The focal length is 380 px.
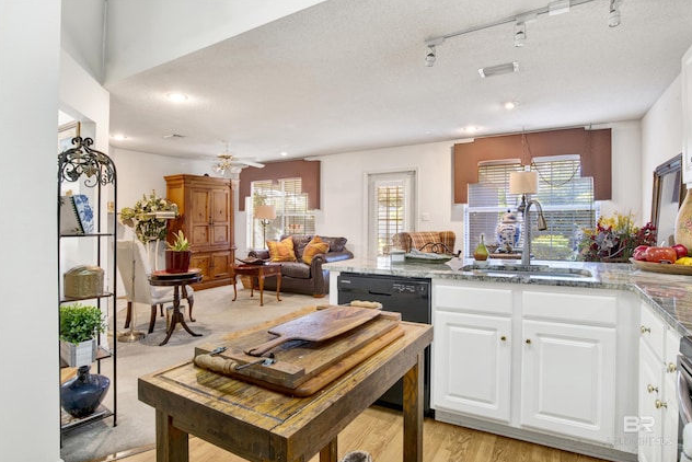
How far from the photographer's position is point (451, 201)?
574cm

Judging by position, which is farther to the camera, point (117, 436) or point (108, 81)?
point (108, 81)

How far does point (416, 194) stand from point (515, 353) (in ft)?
13.8

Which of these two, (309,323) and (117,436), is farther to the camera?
(117,436)

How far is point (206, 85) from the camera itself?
3.34 meters

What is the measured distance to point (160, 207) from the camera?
18.7 ft

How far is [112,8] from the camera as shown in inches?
126

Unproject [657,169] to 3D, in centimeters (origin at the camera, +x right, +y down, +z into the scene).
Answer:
(303, -60, 366)

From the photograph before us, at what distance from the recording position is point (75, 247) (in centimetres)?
320

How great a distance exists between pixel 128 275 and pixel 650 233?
16.0ft

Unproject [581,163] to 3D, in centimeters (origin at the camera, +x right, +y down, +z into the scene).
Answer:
(301, -86, 479)

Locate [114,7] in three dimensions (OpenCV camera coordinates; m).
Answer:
(-1.96, -1.90, 3.19)

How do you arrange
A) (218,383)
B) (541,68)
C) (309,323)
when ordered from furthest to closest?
(541,68) > (309,323) > (218,383)

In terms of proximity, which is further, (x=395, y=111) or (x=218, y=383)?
(x=395, y=111)

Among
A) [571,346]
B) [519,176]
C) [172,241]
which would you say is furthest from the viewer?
[172,241]

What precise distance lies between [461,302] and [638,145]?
4.02 m

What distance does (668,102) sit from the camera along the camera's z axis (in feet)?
11.1

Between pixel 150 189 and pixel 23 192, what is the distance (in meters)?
5.58

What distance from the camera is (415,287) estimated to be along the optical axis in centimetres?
228

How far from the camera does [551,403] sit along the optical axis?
1962 mm

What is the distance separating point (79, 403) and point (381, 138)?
15.3ft

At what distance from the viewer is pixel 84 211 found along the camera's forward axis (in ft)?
6.77

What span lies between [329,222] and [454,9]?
5.06 m
